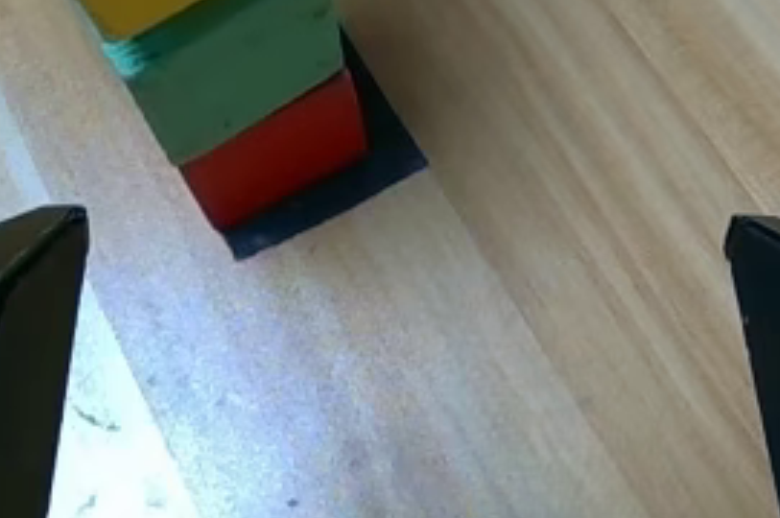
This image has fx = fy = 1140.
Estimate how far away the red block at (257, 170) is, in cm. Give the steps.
Physical size ≈ 4.0 cm
Opposite edges: (202, 203), (361, 110)
Size in the image = √((361 − 202)² + (203 − 110)²) = 184 px
Distance = focal length × physical size ÷ size in the image = 1140 × 4.0 ÷ 184 = 24.8 cm
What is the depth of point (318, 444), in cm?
23.9
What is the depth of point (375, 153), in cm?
26.4
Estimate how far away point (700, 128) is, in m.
0.25
